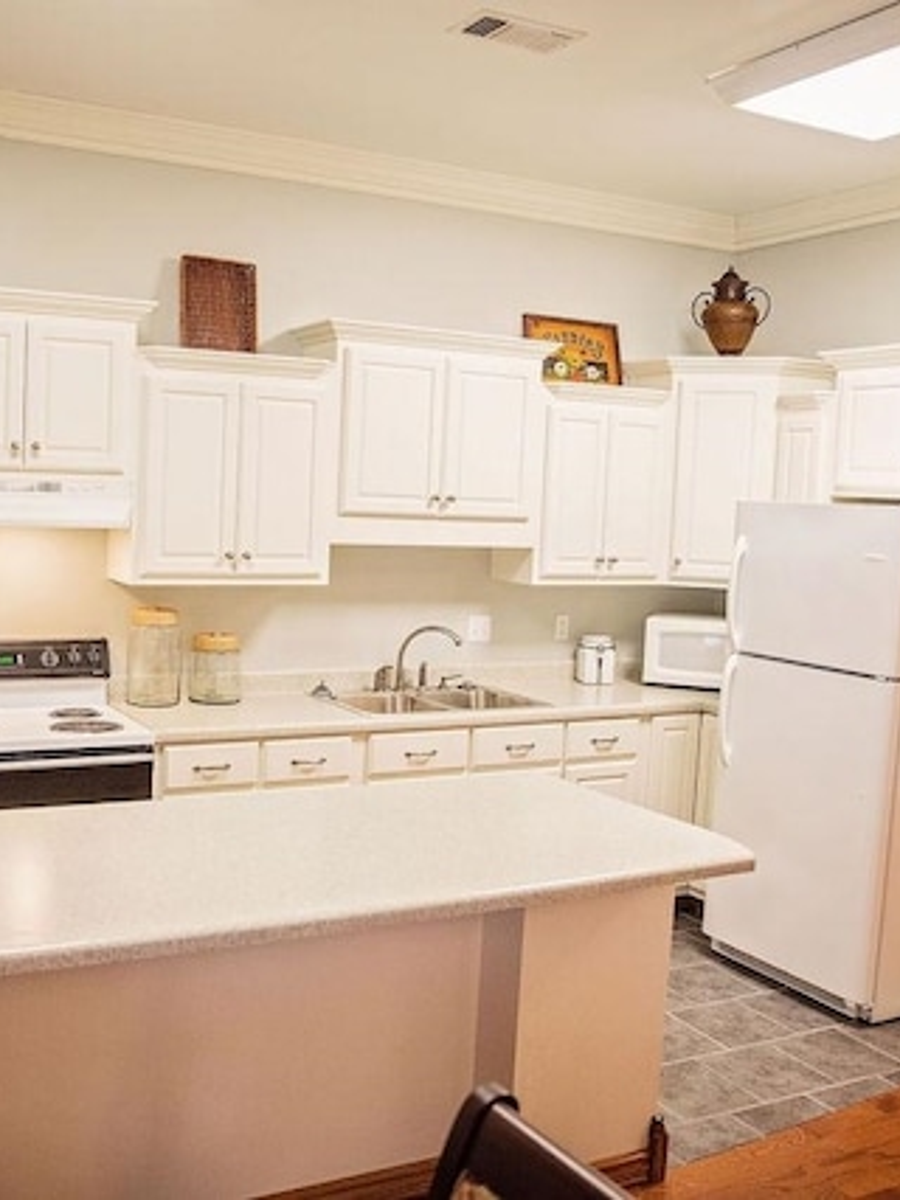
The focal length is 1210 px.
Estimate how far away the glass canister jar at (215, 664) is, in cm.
432.8
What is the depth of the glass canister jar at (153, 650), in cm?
426.2
